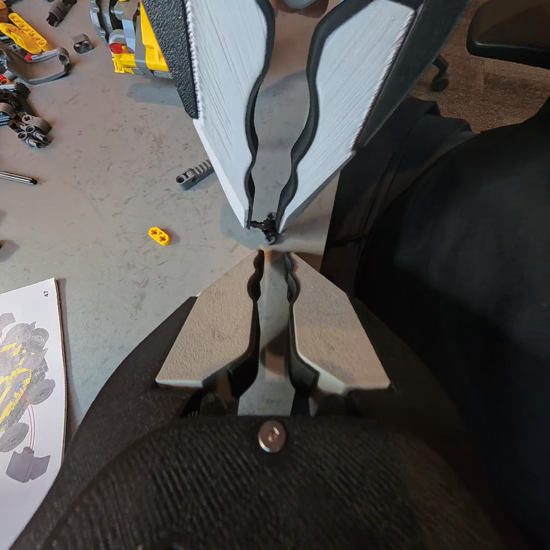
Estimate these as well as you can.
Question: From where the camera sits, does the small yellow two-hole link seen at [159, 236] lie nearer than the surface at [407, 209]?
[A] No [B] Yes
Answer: [B] Yes

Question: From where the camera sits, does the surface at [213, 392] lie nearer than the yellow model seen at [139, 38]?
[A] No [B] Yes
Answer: [B] Yes

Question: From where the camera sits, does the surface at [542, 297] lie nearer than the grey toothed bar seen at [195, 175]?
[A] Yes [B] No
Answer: [A] Yes

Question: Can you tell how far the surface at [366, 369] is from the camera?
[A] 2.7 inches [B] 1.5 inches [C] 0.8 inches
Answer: [A] 2.7 inches

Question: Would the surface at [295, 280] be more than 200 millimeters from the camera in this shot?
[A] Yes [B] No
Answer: [B] No

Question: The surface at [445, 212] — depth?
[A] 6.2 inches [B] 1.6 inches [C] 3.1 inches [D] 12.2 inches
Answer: [A] 6.2 inches

